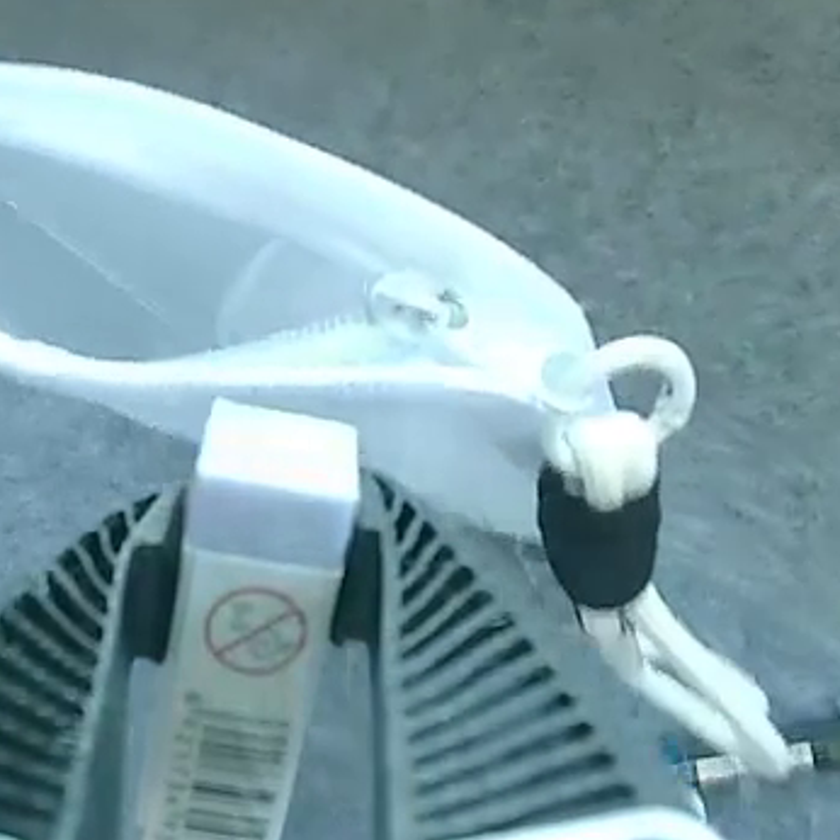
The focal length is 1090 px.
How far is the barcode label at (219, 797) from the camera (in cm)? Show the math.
Actual size ≈ 1.1 cm
Opposite edges: (187, 793), (278, 805)
Apparent size = √((278 − 187)² + (805 − 793)²) = 92 px
Depth = focal length × actual size ÷ apparent size = 1090 × 1.1 ÷ 92 = 13.0 cm
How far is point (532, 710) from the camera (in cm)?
9.2
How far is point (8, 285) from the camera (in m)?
0.203
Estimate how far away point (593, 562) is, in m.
0.165
